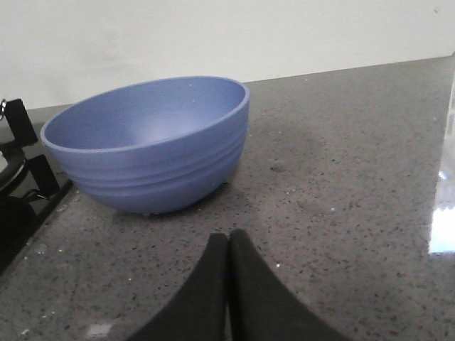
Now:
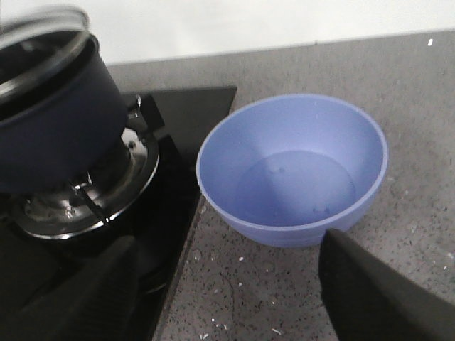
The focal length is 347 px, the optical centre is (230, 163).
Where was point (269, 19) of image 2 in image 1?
[164, 66]
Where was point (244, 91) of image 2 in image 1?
hidden
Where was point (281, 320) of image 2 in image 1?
[135, 294]
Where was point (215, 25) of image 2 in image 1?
[112, 71]
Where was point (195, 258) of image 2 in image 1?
[38, 252]
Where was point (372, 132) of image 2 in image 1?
[239, 95]
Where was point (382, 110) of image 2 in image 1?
[264, 119]
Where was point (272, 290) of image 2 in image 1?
[130, 266]
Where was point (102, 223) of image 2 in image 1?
out of view
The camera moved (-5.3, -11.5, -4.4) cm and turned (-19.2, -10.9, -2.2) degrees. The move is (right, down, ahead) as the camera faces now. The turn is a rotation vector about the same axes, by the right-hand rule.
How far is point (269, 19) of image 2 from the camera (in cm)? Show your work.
Same point in image 1: (164, 66)
Lens distortion: small
Corrected for the turn = (164, 66) rotated by (19.2, 10.9, 2.2) degrees = (233, -77)
Parallax in y = -77 − 19 = -96 px
Pixels from centre = -77 − 163 = -240 px
Depth = (focal length × move down − pixels from centre × move ahead) ÷ parallax = (347 × (-11.5) − (-240) × (-4.4)) ÷ (-96) = (-3990.5 − 1056) ÷ (-96) = -5046.5 ÷ (-96) = 52.6 cm
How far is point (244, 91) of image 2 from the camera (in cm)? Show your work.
Same point in image 1: hidden, so can't triangulate
Depth ≈ 47.4 cm
